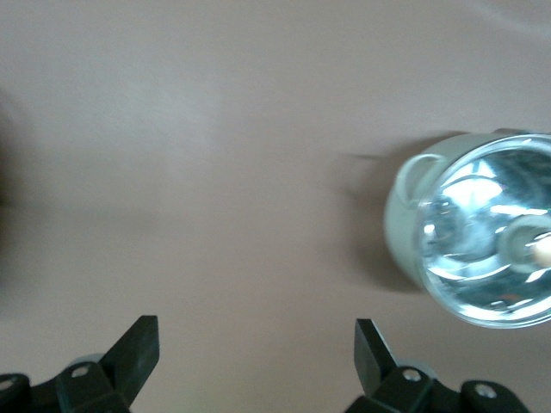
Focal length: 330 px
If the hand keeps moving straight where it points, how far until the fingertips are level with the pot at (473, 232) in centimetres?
Looks like 32.4 cm.
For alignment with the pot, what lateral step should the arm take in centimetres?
Just about 29.7 cm right.
